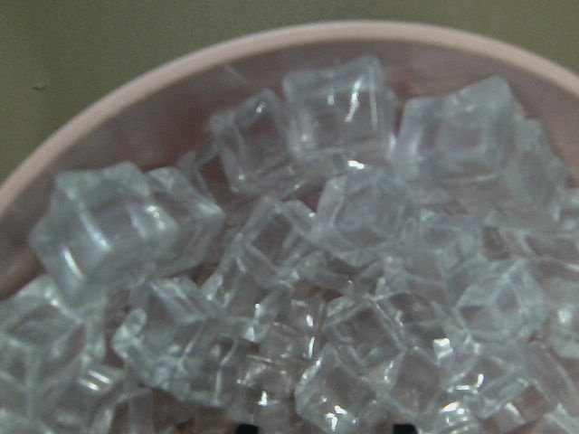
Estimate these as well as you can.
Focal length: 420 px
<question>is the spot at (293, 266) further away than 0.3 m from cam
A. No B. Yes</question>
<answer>A. No</answer>
